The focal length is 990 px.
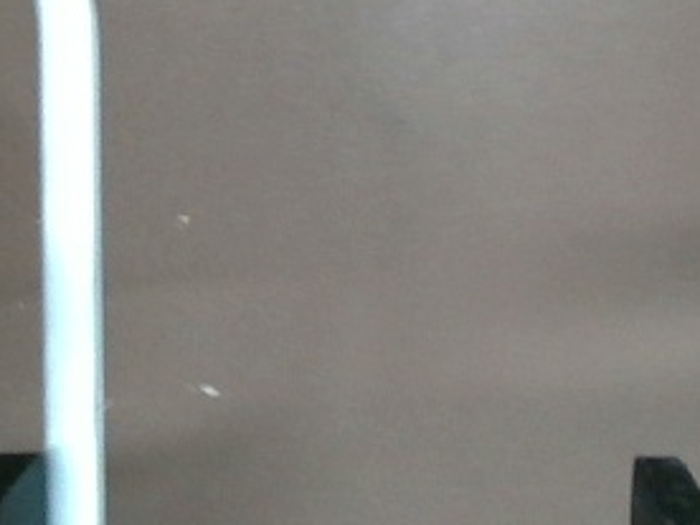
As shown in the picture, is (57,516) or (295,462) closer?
(57,516)

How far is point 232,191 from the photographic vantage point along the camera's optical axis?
0.317 meters

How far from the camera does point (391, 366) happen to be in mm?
331

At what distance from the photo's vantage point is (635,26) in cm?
32.9

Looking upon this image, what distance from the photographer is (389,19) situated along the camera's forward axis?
317mm

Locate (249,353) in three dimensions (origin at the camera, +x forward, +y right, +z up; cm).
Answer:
(32.4, -3.2, -2.8)

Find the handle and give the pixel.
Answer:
(69,292)

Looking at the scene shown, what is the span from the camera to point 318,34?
0.314m

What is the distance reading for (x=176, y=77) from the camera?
310mm

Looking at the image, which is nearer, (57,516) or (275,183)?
(57,516)

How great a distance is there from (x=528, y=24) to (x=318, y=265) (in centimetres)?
10.7

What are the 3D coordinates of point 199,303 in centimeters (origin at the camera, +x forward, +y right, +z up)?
(31.9, -4.8, -1.2)

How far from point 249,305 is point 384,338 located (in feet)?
0.149

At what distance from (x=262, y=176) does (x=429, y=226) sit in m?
0.058

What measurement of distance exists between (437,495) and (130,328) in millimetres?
116

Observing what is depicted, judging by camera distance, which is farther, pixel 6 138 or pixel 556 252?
pixel 556 252

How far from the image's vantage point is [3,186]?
0.306 m

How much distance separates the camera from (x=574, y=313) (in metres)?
0.338
